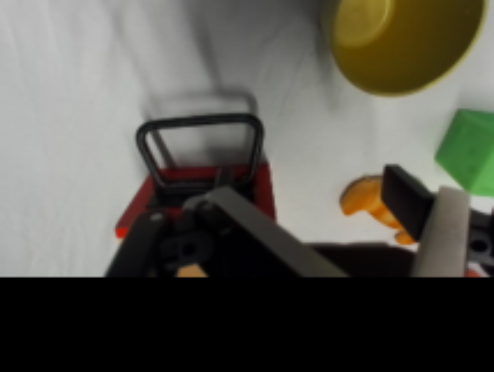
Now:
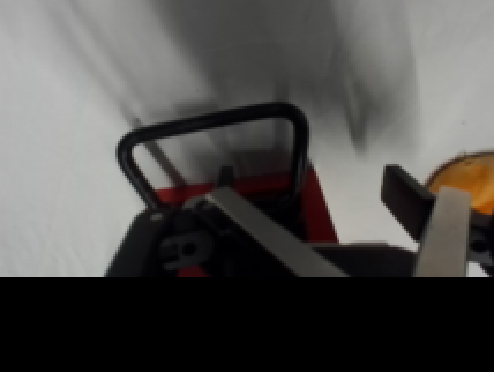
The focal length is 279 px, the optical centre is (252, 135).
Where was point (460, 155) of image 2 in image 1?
[365, 176]
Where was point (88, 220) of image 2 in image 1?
[97, 198]
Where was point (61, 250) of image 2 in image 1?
[69, 221]
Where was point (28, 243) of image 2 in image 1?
[45, 212]
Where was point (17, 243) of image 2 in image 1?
[36, 212]
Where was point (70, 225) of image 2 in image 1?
[82, 200]
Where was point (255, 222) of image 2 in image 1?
on the gripper
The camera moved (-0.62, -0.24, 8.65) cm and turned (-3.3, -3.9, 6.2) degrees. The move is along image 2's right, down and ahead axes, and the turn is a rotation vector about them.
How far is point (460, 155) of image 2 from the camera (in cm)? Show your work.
Same point in image 1: (365, 176)
Lens distortion: small
Without the rotation = (365, 176) rotated by (3.3, 3.9, -6.2) degrees = (390, 147)
Parallax in x = 390 − 460 = -70 px
Pixels from centre = 390 − 252 = 138 px
Depth = (focal length × move right − pixels from centre × move ahead) / parallax = (279 × (-0.62) − 138 × 8.65) / (-70) = (-172.98 − 1193.7) / (-70) = -1366.68 / (-70) = 19.5 cm
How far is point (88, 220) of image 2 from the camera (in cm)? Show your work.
Same point in image 1: (97, 198)
Lens distortion: small
Without the rotation = (97, 198) rotated by (3.3, 3.9, -6.2) degrees = (129, 194)
Parallax in x = 129 − 88 = 41 px
Pixels from centre = 129 − 252 = -123 px
Depth = (focal length × move right − pixels from centre × move ahead) / parallax = (279 × (-0.62) − (-123) × 8.65) / 41 = (-172.98 − (-1063.95)) / 41 = 890.97 / 41 = 21.7 cm
